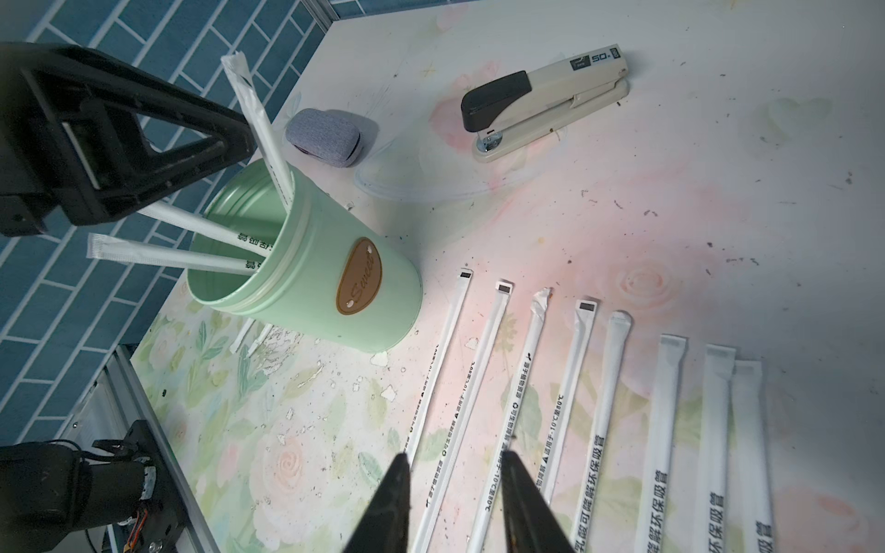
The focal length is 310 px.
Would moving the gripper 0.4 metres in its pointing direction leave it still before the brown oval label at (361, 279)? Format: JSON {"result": false}
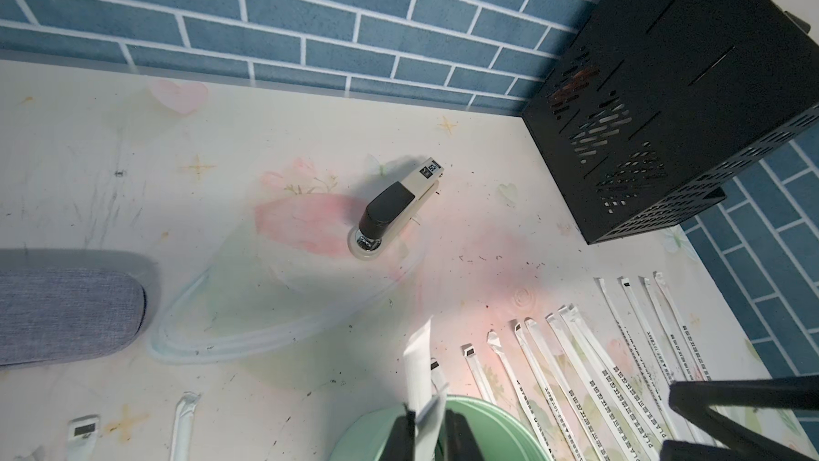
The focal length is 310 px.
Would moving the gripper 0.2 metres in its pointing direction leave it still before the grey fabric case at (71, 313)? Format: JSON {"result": false}
